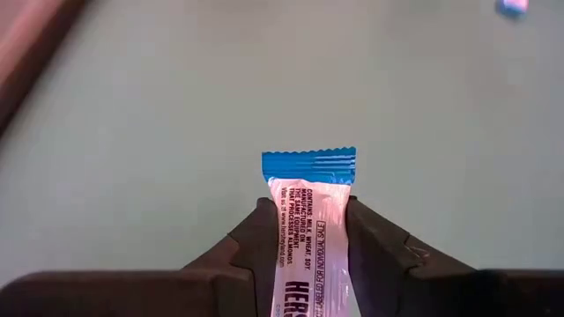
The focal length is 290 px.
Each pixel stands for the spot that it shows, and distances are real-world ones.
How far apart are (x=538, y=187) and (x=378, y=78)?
0.194 metres

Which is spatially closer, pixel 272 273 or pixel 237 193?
pixel 272 273

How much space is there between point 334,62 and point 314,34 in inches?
1.47

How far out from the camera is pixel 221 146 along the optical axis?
245mm

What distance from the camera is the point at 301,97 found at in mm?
270

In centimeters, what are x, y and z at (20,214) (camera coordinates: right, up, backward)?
(-19.3, -3.9, -20.7)

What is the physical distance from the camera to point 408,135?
27.6 centimetres

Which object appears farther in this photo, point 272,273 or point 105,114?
point 105,114

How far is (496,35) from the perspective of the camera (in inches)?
12.99

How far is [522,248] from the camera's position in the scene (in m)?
0.263

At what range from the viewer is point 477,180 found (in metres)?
0.274

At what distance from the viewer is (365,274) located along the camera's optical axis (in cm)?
7.7

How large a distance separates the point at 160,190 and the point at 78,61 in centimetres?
13.8

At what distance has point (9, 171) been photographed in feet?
0.700

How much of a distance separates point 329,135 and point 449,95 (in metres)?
0.144

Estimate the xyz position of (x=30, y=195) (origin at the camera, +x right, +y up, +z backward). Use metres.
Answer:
(-0.190, -0.025, -0.211)

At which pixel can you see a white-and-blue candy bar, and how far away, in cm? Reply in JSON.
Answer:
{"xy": [310, 219], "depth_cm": 9.3}

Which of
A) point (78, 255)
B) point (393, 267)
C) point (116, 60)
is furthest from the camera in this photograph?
point (116, 60)
